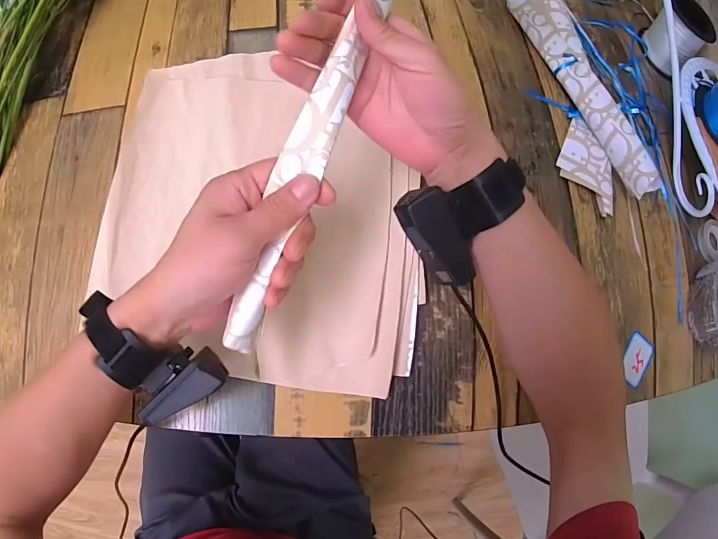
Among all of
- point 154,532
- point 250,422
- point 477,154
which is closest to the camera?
point 477,154

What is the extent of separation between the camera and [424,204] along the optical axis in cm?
27.8

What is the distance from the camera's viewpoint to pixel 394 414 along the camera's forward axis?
1.148ft

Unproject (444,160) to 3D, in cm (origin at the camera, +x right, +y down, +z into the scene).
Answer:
(5.9, -7.0, 28.2)

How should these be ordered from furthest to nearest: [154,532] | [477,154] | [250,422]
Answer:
1. [154,532]
2. [250,422]
3. [477,154]

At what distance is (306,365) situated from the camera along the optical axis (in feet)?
1.153

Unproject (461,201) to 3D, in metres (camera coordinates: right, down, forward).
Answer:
(0.070, -0.044, 0.288)

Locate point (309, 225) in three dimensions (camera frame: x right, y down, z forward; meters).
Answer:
(-0.031, -0.028, 0.275)

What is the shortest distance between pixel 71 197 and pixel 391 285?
324mm

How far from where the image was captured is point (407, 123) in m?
0.279

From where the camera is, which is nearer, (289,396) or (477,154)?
(477,154)

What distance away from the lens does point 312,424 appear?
0.345m

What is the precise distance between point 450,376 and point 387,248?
4.76 inches

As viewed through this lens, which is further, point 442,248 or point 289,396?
point 289,396

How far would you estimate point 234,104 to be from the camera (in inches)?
15.29

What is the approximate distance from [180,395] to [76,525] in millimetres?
1100

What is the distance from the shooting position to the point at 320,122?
0.846 feet

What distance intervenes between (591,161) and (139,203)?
0.448 meters

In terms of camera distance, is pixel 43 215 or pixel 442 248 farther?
pixel 43 215

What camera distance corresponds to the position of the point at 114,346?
0.781ft

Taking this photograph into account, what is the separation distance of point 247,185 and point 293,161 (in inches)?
1.28

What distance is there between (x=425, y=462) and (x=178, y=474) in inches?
26.78

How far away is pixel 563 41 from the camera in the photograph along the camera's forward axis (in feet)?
1.326
